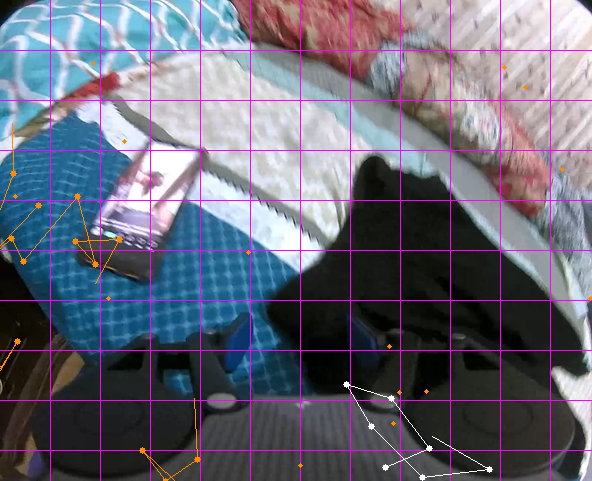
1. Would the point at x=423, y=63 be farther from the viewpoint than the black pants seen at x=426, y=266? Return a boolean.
True
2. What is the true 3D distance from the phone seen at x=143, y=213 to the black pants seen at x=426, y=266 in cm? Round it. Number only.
27
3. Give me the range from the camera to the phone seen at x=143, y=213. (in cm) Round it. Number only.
20
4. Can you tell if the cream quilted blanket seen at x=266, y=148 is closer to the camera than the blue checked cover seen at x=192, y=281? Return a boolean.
False
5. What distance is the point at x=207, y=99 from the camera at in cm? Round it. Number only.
32
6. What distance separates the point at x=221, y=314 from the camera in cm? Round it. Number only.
18
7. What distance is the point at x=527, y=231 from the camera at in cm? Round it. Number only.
60
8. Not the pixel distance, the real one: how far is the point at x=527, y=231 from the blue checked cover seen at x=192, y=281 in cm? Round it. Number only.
83
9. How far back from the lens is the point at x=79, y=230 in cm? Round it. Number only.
17
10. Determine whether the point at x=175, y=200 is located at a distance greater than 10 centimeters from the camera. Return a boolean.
True
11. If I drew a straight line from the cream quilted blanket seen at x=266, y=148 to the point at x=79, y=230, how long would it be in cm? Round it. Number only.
22
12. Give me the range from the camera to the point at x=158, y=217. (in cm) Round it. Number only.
20
